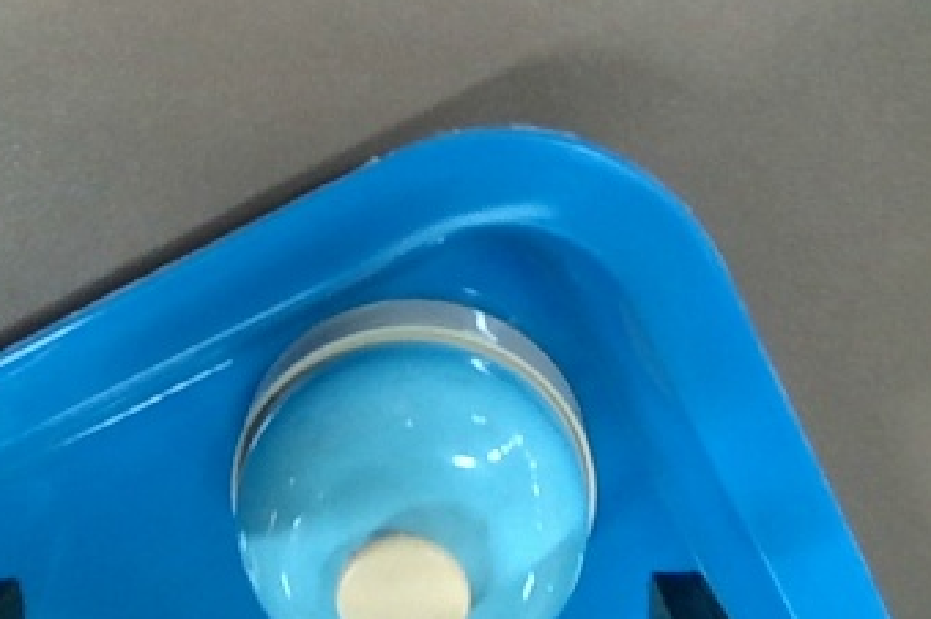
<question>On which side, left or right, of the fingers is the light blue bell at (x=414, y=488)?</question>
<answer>right</answer>
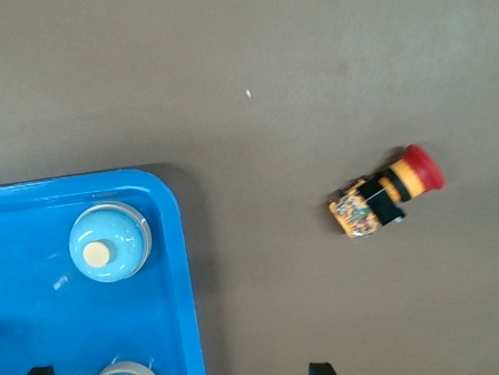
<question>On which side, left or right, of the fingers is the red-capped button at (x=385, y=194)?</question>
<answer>right</answer>
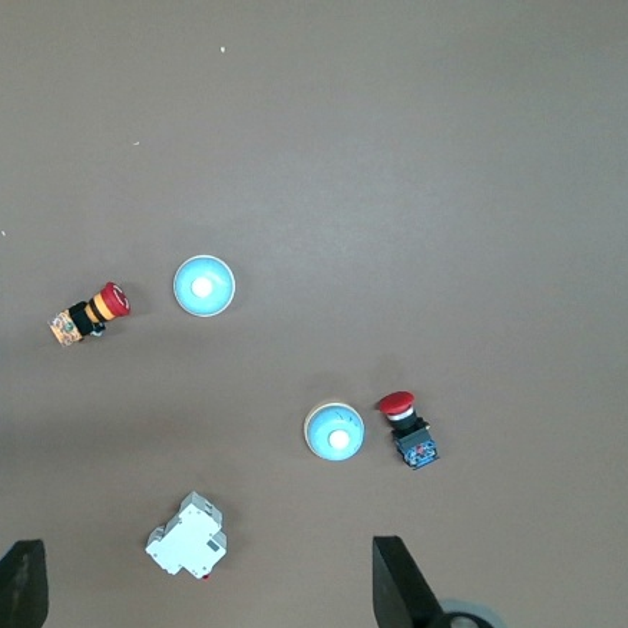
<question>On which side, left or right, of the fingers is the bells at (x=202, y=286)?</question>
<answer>left</answer>
